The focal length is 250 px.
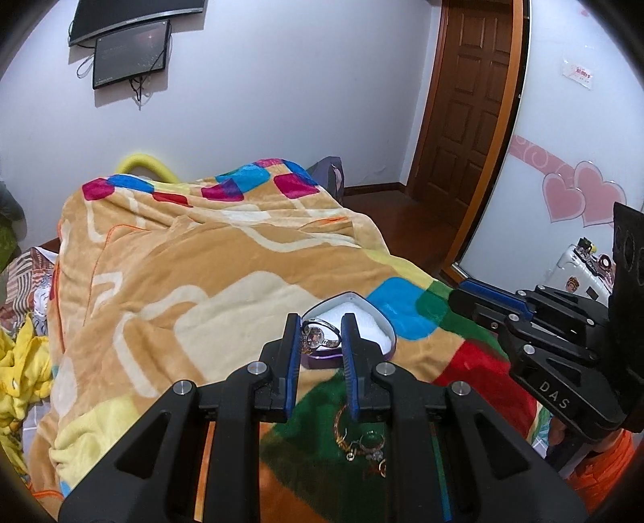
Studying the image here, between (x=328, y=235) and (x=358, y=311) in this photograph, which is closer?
(x=358, y=311)

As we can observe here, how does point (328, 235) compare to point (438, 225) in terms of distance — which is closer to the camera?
point (328, 235)

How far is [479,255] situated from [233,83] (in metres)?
1.570

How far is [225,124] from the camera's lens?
1.134 meters

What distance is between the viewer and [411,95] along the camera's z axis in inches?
63.42

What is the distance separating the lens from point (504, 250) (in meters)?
0.950

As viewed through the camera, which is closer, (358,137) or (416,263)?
(416,263)

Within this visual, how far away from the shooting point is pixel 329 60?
45.40 inches

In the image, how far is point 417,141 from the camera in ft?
6.094

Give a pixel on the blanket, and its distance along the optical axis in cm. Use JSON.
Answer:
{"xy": [181, 262], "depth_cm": 29.9}

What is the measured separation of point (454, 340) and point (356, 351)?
236 mm

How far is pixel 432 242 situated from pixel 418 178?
2.374 feet

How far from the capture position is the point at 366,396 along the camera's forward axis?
6.9 centimetres

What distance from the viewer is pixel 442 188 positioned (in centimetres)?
177.7

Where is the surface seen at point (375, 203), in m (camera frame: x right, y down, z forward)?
(0.426, -0.450, 1.927)

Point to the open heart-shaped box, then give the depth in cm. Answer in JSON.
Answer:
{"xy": [322, 361], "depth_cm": 22.3}

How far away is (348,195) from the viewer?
1965mm

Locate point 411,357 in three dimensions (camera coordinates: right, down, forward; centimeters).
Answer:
(9.8, 10.8, 24.6)

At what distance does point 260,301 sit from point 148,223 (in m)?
0.361

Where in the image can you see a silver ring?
(316,337)
